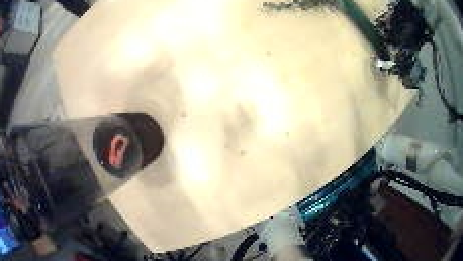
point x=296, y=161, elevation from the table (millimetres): 0
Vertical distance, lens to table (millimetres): 307
